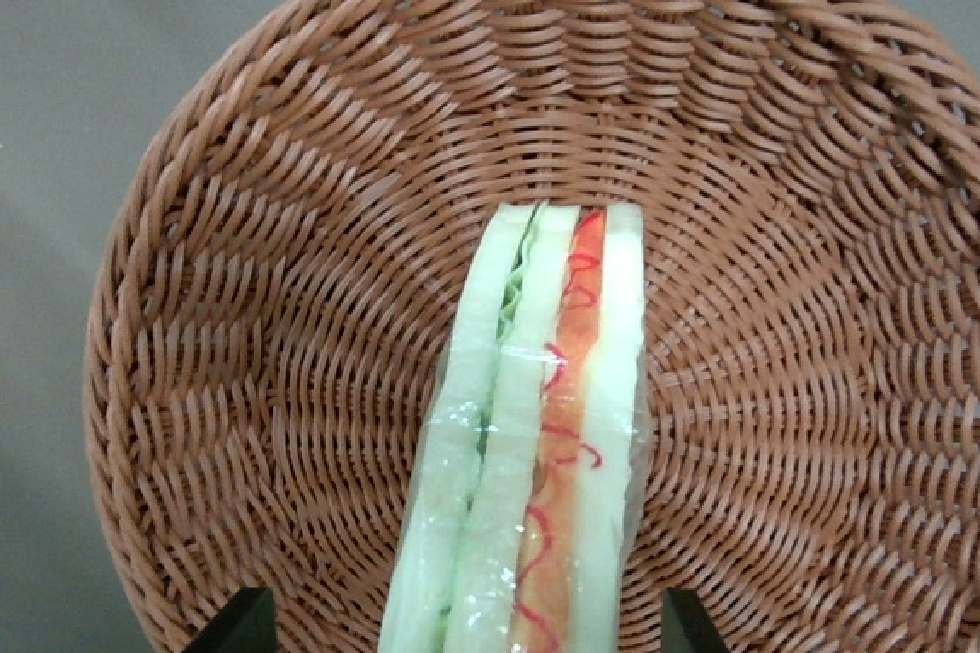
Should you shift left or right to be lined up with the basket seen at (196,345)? left
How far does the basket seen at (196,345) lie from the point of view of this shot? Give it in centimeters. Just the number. 22.1
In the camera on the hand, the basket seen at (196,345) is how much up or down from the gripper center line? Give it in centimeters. 5.6 up
